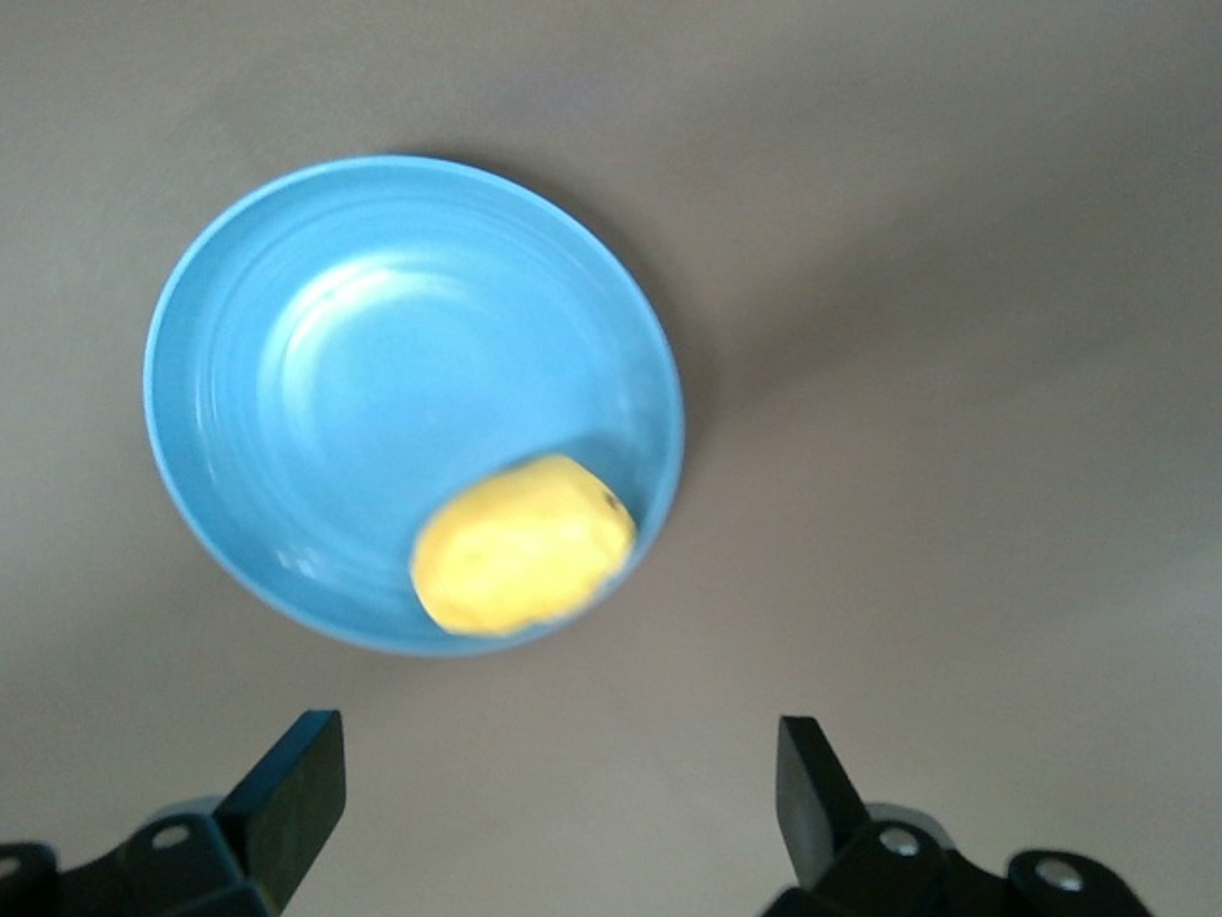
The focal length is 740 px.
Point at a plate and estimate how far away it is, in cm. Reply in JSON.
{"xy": [392, 329], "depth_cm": 28.7}
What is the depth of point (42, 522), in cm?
31.7
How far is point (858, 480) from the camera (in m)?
0.32
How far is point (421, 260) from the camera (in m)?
0.28
